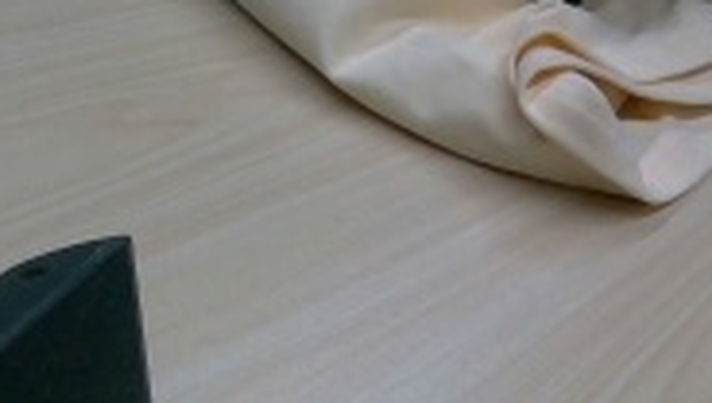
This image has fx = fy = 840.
> Please tell me the depth of the spot at pixel (396, 9) as seen from the camera. I need it in mm. Leave out the unit.
297
> The spot at pixel (9, 160) or the spot at pixel (288, 358): which one is nearer the camera?
spot at pixel (288, 358)
> I want to know how far the spot at pixel (261, 335) is from the camera. I need it in mm. Leave out the unit.
203
> am i right that the spot at pixel (48, 48) is further from camera than the spot at pixel (272, 234)
Return a boolean.
True
> For the log: distance between the spot at pixel (431, 373) and the spot at pixel (261, 335), in mm? Leave out the unit.
41
